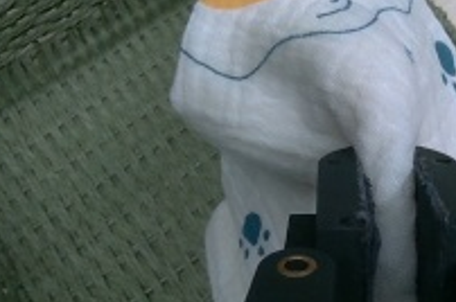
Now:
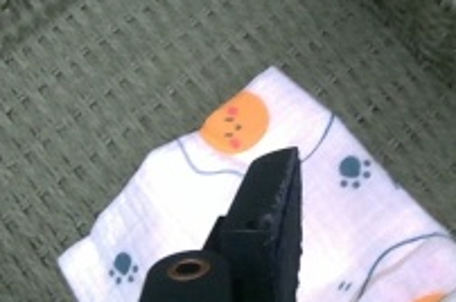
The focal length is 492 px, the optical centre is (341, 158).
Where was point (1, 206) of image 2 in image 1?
[47, 203]
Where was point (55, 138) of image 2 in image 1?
[96, 150]
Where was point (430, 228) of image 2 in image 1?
hidden
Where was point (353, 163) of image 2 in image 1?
hidden
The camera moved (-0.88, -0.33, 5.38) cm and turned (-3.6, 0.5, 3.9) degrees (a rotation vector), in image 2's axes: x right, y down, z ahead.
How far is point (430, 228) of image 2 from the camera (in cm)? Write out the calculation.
Same point in image 1: hidden, so can't triangulate
Estimated depth ≈ 22.1 cm
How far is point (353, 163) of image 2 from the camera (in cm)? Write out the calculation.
Same point in image 1: hidden, so can't triangulate
Estimated depth ≈ 23.3 cm
